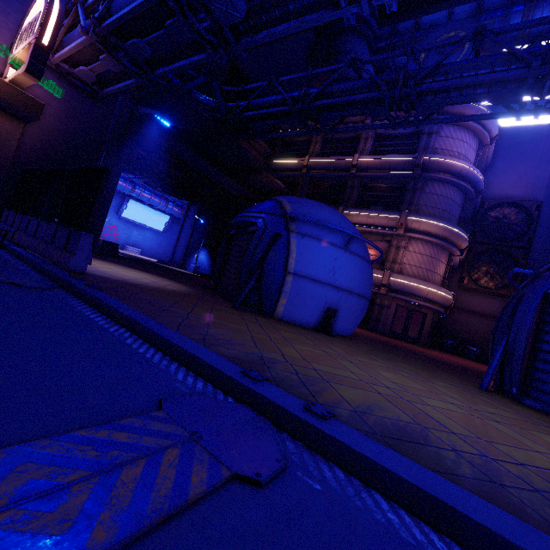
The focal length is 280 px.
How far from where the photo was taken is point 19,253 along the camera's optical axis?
281 inches

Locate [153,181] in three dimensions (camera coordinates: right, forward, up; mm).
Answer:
(-10847, 24531, 8318)

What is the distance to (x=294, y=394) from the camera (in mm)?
2979

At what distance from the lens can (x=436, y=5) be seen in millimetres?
28922

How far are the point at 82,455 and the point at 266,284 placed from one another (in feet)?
27.5

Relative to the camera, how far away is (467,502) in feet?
6.07

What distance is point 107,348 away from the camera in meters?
3.01

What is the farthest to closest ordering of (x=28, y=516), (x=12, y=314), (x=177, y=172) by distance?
(x=177, y=172), (x=12, y=314), (x=28, y=516)

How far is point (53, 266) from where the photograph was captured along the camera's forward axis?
646 cm

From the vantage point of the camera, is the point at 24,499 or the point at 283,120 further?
the point at 283,120

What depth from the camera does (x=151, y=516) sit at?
122cm

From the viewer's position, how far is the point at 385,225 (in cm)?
2141

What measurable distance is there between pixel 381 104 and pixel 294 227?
8.90 m

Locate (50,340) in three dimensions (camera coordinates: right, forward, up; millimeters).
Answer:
(-2263, 2770, -662)

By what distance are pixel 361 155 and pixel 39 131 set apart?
2237 centimetres

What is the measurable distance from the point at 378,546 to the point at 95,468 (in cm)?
152

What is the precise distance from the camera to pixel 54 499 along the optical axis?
1166mm

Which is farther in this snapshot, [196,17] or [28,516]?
[196,17]

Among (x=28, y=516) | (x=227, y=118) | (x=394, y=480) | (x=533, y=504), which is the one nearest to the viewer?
(x=28, y=516)

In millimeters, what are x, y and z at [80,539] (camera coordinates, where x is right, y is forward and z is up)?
(-740, 1046, -1005)

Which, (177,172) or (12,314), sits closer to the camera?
(12,314)

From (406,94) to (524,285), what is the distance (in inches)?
386

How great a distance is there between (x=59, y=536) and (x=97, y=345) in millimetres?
2298
